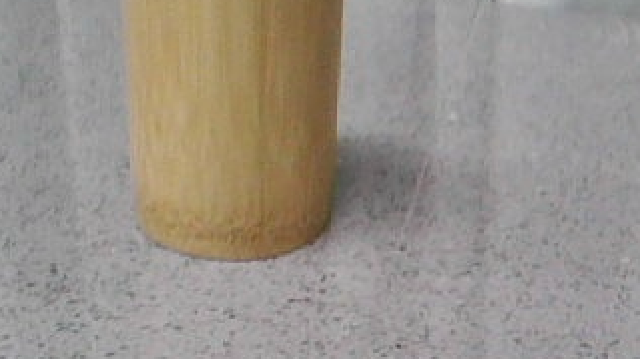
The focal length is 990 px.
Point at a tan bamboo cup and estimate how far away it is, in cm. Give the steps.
Position in the image: (231, 61)
Endpoints: (127, 62), (340, 62)
Size in the image = 340 − 127 = 213 px
Actual size ≈ 7.7 cm
Depth = focal length × actual size ÷ size in the image = 990 × 7.7 ÷ 213 = 35.8 cm
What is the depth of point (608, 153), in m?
0.495
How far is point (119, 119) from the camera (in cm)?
47.1
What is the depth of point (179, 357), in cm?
32.5
